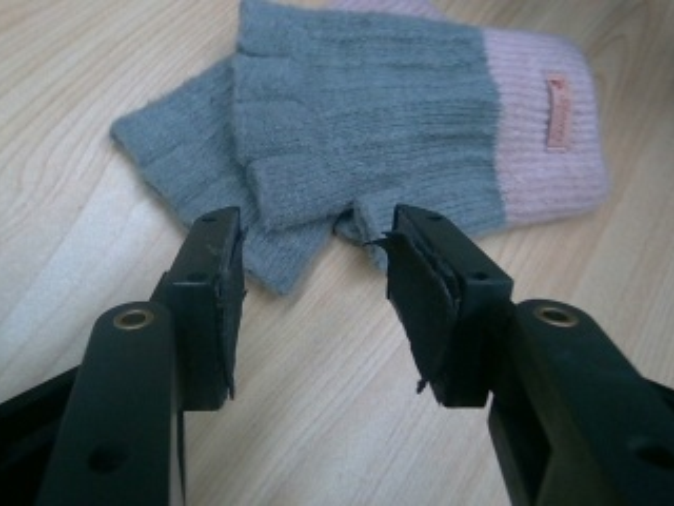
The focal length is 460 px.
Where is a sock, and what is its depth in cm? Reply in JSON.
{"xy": [399, 110], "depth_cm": 17.7}
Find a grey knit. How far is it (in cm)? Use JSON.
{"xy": [173, 135], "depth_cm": 17.6}
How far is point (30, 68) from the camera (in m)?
0.184
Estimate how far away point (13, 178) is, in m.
0.166
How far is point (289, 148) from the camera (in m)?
0.177
